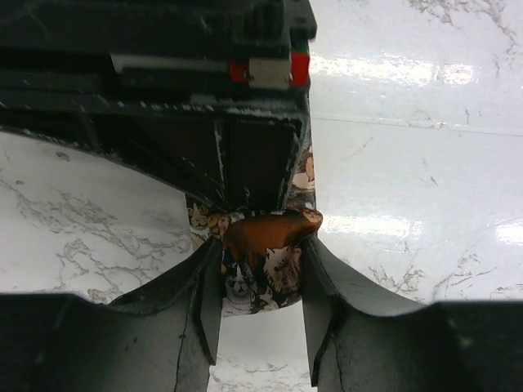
Question: Camera distance of the cat-print fabric necktie near x=262, y=251?
a. 7.6cm
b. 13.1cm
Answer: b

